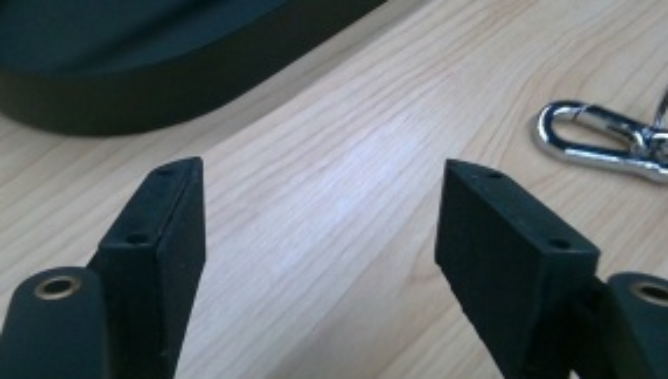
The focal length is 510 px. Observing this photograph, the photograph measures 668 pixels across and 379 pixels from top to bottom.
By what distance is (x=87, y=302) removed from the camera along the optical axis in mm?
61

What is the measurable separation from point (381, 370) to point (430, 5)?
6.20 inches

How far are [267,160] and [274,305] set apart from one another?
5.2 centimetres

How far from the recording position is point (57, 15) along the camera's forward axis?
8.17 inches

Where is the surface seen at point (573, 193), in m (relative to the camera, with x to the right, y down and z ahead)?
(0.076, 0.001, 0.172)

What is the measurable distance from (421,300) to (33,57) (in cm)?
17.6

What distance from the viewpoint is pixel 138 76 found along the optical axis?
0.513 feet

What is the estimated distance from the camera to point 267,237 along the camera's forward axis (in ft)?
0.514

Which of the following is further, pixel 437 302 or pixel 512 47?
pixel 512 47

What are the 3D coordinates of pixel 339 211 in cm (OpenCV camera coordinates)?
(0.1, 0.7, 16.4)

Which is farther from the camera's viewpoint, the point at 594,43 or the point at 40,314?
the point at 594,43

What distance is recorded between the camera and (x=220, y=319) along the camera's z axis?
0.141m

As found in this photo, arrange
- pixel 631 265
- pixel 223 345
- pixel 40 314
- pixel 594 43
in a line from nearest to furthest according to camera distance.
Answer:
pixel 40 314
pixel 223 345
pixel 631 265
pixel 594 43

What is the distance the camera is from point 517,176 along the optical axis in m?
0.175

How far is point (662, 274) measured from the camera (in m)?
0.158

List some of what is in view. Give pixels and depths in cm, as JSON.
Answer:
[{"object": "tray wall", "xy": [246, 64], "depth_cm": 18.1}, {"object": "carabiner", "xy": [615, 139], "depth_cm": 18.5}]

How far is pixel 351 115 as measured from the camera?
0.186 meters

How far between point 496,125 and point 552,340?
0.121 metres
